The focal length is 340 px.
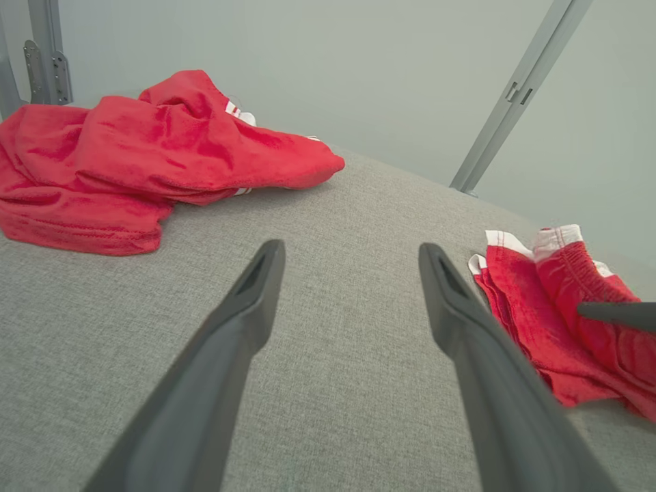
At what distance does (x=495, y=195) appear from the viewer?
31.18 inches

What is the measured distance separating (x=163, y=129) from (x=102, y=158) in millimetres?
74

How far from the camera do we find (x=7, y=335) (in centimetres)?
17.2

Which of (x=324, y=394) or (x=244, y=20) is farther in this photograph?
(x=244, y=20)

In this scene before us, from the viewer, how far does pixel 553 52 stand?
59.8cm

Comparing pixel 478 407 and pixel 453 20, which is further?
pixel 453 20

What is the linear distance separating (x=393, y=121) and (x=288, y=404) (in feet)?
2.16

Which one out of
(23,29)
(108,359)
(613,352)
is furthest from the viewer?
(23,29)

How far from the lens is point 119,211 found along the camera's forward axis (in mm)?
218

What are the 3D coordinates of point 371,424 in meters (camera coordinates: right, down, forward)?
(0.025, 0.101, 0.190)

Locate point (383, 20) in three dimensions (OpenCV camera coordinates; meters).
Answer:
(0.105, -0.426, 0.604)

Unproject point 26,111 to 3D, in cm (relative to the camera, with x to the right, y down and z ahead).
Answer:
(-22.4, -10.0, 24.3)

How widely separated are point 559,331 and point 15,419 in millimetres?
340

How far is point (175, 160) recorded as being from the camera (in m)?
0.25

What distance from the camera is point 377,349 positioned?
221 mm

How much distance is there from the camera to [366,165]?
0.44m

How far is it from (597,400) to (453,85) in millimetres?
608

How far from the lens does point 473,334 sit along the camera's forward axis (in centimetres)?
6.9

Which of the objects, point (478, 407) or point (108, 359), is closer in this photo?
point (478, 407)

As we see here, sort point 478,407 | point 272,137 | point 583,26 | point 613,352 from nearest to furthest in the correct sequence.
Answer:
1. point 478,407
2. point 613,352
3. point 272,137
4. point 583,26

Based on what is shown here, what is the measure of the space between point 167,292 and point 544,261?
290mm

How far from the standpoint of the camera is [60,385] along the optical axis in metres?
0.17

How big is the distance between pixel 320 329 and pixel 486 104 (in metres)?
0.66
